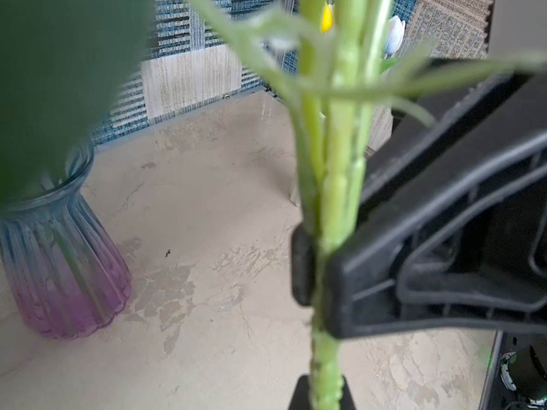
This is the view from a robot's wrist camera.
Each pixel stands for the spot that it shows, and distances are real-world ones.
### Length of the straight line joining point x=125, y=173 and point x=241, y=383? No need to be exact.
0.38 metres

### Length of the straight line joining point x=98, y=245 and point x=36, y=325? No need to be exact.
0.12 metres

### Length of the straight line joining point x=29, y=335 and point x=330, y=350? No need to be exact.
0.45 metres

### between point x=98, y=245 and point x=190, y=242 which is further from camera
Point x=190, y=242

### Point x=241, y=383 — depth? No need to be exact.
0.39 metres

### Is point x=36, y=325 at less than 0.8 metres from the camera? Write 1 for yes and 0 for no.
1

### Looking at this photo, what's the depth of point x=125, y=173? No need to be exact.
0.58 metres

